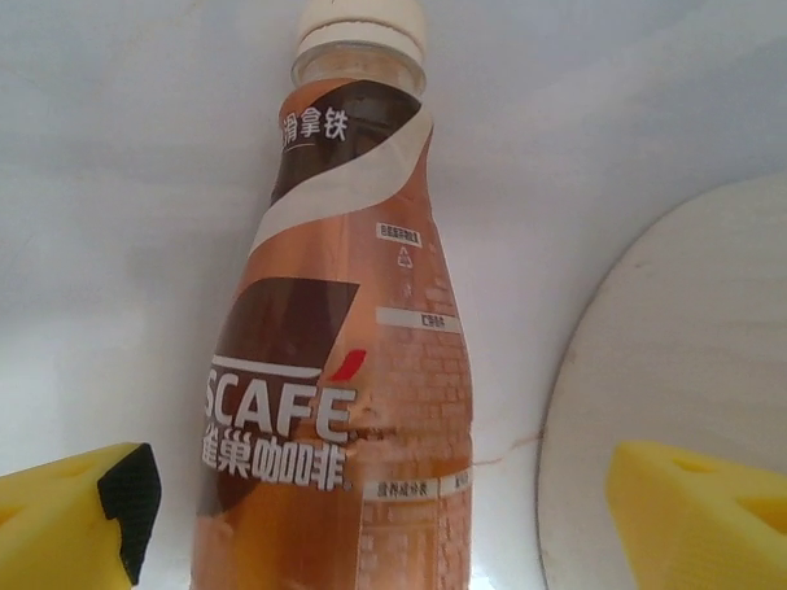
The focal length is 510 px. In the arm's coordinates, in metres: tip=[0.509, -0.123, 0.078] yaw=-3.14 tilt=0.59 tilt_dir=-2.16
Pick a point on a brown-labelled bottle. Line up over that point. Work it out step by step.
Brown-labelled bottle: pixel (346, 357)
Going straight down, the gripper lands at: (381, 467)
Offset right in the image ≈ -0.007 m
Offset up in the image ≈ 0.021 m
Image right, in the arm's axes = (cos(yaw), sin(yaw)) = (cos(-3.14), sin(-3.14)) = (-1.000, -0.002)
Image up, in the arm's axes = (-sin(yaw), cos(yaw)) = (0.002, -1.000)
Move = offset right · image right + offset up · image up = -0.007 · (-1.000, -0.002) + 0.021 · (0.002, -1.000) = (0.007, -0.021) m
Target = tip + move = (0.509, -0.123) + (0.007, -0.021) = (0.516, -0.144) m
Length of the move = √(0.007² + (-0.021)²) = 0.022 m
Lined up to begin with (within 0.02 m)? 0.022 ≥ 0.02, so no
